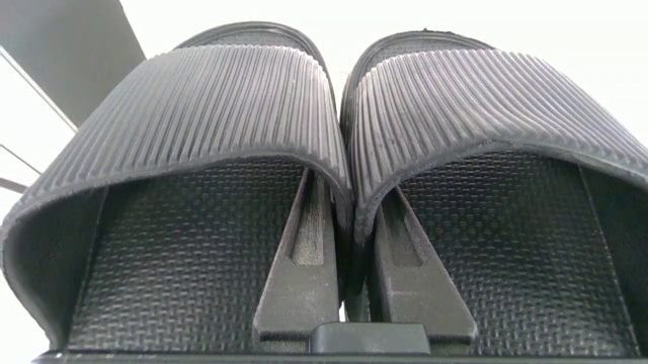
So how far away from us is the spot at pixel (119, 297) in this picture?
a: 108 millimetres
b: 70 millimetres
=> a
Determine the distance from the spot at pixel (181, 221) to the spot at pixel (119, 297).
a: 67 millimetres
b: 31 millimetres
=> b
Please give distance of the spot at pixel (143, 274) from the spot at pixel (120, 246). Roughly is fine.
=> 14 millimetres.
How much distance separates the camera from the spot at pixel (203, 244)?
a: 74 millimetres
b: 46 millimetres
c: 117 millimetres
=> c
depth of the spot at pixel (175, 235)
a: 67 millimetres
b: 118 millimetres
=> b
